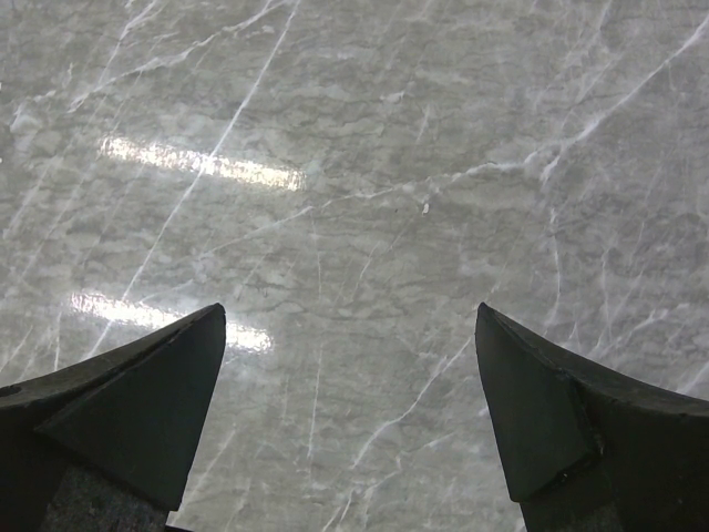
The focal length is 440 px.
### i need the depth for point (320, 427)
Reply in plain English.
The range from the camera to point (320, 427) is 33 centimetres.

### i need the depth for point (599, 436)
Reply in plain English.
The range from the camera to point (599, 436) is 7 centimetres.

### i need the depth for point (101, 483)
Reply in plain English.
The range from the camera to point (101, 483) is 8 centimetres.

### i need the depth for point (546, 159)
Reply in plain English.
The range from the camera to point (546, 159) is 31 centimetres.

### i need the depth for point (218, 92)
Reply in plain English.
The range from the camera to point (218, 92) is 32 centimetres.

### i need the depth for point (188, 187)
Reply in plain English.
The range from the camera to point (188, 187) is 33 centimetres.

